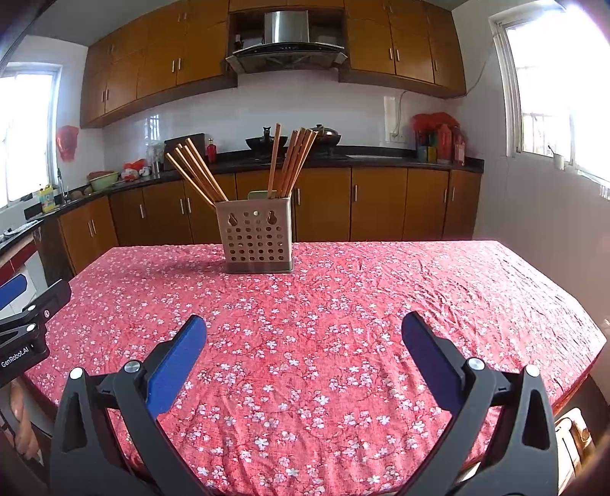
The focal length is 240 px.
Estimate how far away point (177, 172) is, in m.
1.587
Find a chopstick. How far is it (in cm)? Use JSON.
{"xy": [204, 197], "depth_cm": 39.0}
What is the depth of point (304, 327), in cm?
30.9
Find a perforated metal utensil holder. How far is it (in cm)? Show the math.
Pixel: (255, 228)
Opposite edges: (221, 238), (291, 234)
Apparent span = sqrt((291 - 221)^2 + (238 - 234)^2) = 70 px
True span: about 13.1 cm
Depth = focal length * true span / apparent span = 240 * 13.1 / 70 = 44.9 cm
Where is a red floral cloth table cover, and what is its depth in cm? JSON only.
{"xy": [305, 393], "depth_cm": 21.3}
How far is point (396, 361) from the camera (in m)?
0.242
